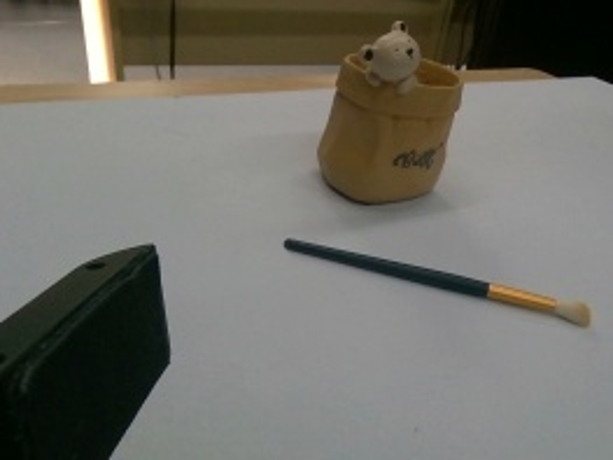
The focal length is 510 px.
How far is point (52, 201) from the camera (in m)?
0.27
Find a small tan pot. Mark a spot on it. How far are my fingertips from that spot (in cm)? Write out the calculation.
Where the fingertips would meet: pixel (406, 288), depth: about 11.4 cm
Small tan pot: pixel (383, 143), depth: about 29.8 cm
Forward = object depth - fingertip depth = 29.8 - 11.4 = 18.4 cm
Right of the fingertips: about 0.2 cm
Down from the fingertips: about -7.3 cm
Straight-line distance = sqrt(forward^2 + right^2 + down^2) = sqrt(18.4^2 + 0.2^2 + (-7.3)^2) = 19.8 cm
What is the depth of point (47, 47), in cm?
237.9
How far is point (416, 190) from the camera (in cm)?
32.9
